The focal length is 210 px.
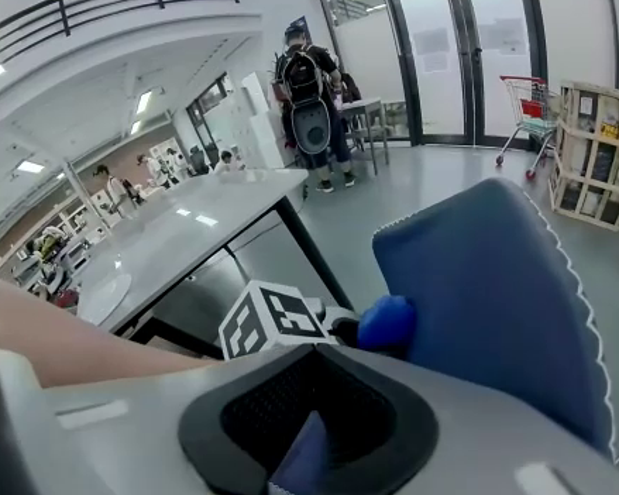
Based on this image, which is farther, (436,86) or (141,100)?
(141,100)

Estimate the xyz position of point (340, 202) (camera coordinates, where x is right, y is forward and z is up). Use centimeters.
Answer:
(30.2, 203.4, 44.3)

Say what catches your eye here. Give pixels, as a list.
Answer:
- small bluish fabric strip (291, 464)

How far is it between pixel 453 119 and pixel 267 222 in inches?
106.60

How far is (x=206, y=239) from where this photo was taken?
0.398m

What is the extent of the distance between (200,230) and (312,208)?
68.94 inches

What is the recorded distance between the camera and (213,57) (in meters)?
3.714

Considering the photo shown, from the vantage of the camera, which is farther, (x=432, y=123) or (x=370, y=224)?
(x=432, y=123)

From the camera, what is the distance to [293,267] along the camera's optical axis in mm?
1510

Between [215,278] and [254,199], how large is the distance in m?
1.445

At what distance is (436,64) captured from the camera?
187.3 centimetres

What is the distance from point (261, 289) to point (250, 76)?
4369 millimetres

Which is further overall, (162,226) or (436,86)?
(436,86)

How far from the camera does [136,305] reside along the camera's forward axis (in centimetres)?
29.4

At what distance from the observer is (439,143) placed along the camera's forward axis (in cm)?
249.7

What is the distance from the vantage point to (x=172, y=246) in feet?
1.417

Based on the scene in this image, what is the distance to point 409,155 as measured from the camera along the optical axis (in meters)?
2.462

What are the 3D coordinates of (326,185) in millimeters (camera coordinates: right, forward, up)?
(186, 2304, 693)
